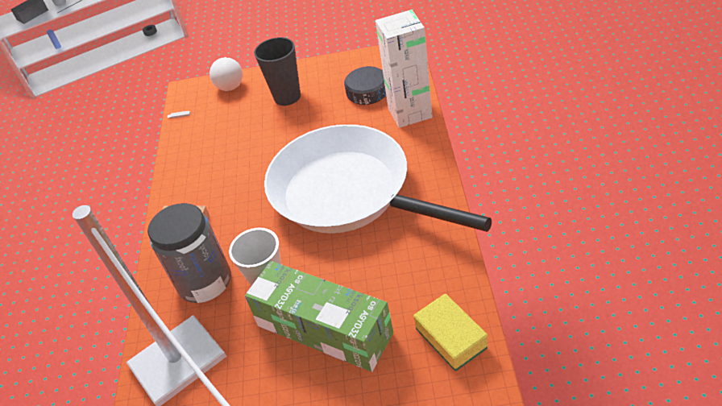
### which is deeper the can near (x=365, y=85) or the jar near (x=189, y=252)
The can, by depth.

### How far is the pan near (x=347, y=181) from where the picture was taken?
I'd estimate 1193 mm.

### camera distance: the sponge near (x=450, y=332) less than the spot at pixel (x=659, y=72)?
Yes.

